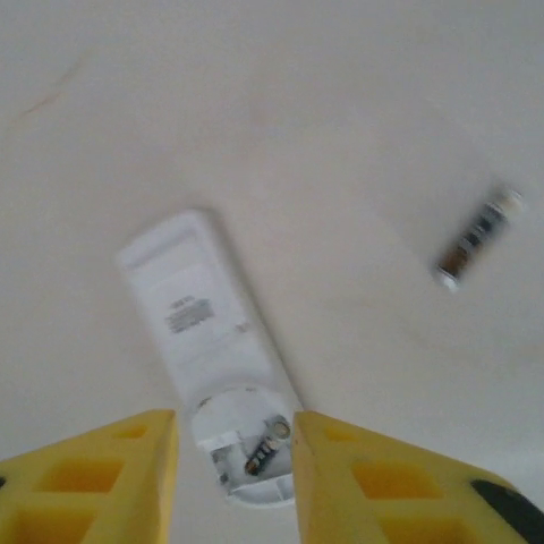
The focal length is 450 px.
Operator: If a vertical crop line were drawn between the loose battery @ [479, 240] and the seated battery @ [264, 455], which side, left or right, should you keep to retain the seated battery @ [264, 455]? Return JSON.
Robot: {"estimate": "left"}
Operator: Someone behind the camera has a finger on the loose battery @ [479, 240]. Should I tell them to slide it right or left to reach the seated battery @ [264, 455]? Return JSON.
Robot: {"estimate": "left"}
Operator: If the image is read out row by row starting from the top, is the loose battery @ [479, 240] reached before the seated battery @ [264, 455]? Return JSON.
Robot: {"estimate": "yes"}
